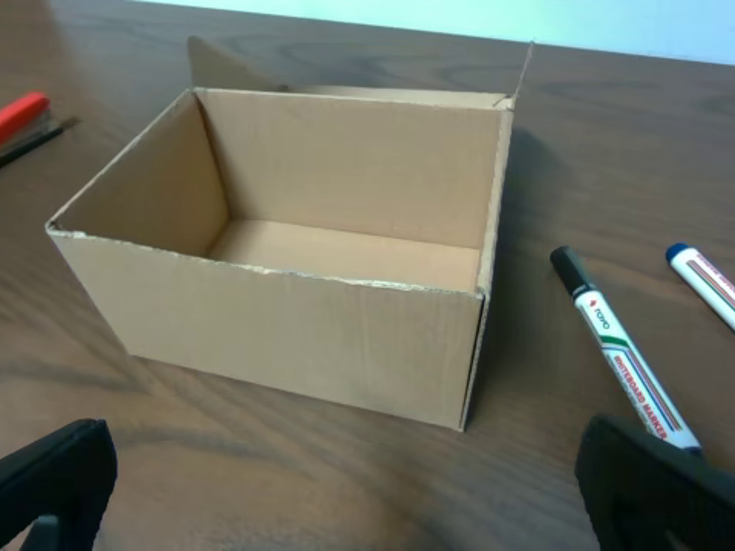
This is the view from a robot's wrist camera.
Of point column 611, row 259 and point column 124, row 400, is the latter farther from the camera?
No.
